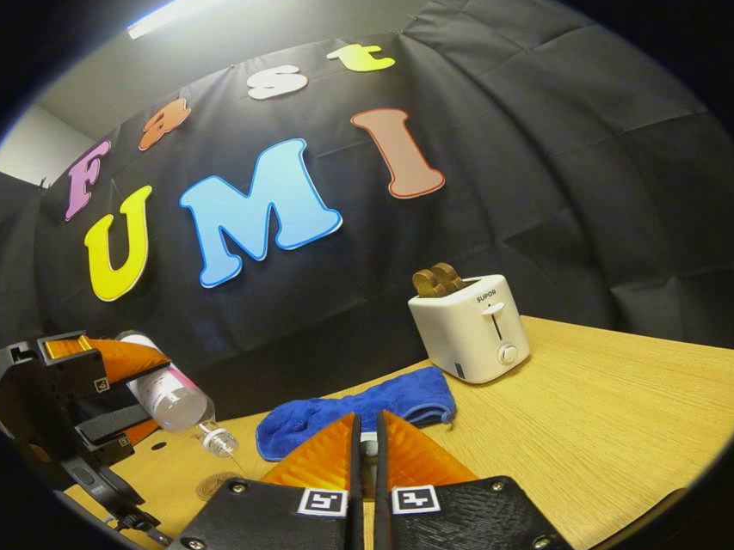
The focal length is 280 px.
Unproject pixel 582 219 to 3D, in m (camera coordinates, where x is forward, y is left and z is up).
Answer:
(0.499, -0.511, 0.164)

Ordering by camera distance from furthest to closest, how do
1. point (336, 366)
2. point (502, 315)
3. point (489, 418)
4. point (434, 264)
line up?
1. point (434, 264)
2. point (336, 366)
3. point (502, 315)
4. point (489, 418)

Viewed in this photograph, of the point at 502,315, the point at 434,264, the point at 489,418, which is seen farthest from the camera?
the point at 434,264

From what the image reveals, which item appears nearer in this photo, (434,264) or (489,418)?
(489,418)

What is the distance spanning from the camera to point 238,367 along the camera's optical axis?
556 mm

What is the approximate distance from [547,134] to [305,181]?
0.62 meters

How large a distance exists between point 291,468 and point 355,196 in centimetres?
61.7

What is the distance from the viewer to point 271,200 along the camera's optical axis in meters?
0.60

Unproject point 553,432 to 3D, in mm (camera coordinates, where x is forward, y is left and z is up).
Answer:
(182, -187, -172)

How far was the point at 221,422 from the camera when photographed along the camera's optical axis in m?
0.55

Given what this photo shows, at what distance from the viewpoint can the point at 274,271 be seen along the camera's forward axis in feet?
1.90

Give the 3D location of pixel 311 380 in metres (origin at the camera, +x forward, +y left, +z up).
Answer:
(0.569, 0.127, -0.267)

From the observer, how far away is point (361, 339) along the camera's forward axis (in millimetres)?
584

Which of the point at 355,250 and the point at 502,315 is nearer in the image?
the point at 502,315

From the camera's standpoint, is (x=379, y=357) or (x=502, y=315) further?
(x=379, y=357)

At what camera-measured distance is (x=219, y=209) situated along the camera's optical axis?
59.2 cm

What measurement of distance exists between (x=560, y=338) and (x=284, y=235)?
1.979ft

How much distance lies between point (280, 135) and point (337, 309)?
559 mm

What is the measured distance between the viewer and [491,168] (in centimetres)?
62.9

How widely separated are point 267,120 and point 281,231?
0.43m

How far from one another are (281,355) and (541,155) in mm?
837

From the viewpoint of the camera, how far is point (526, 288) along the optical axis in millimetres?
616

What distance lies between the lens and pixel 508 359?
13.34 inches
